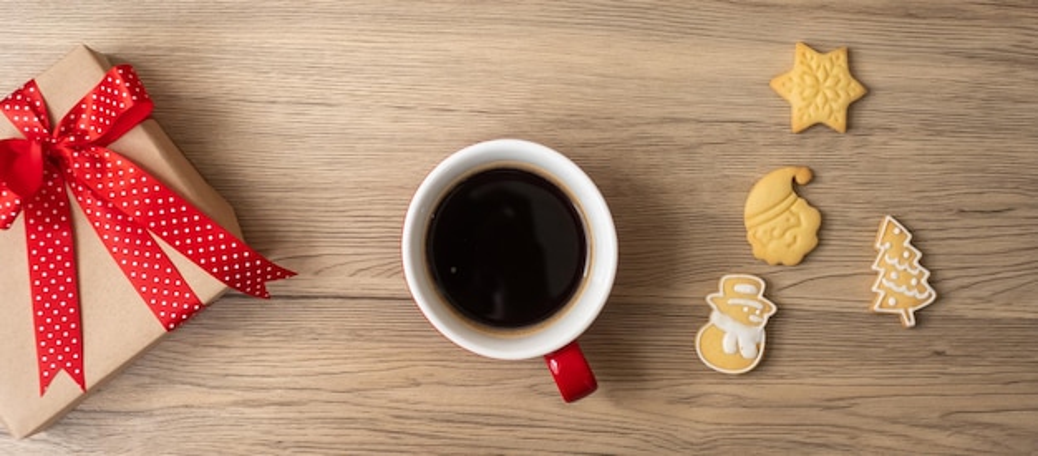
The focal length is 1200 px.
1. If I'm looking through this camera, how far away is the white coffee cup? Measure in mm. Digits only.
520
2. If I'm looking through this camera, how far away is the gingerbread cookie at (899, 274)? Measure in mm. Digits only.
551
3. If I'm looking through this camera, how far away is the santa hat cookie at (781, 218)? Measure in mm. Digits only.
547
4. If I'm looking through this camera, how far away is the snowman cookie at (735, 325)? Measure in mm. Digits only.
547
5. If I'm looking through this camera, how far away is the star-shaped cookie at (819, 88)? Measure in mm. Digits only.
551
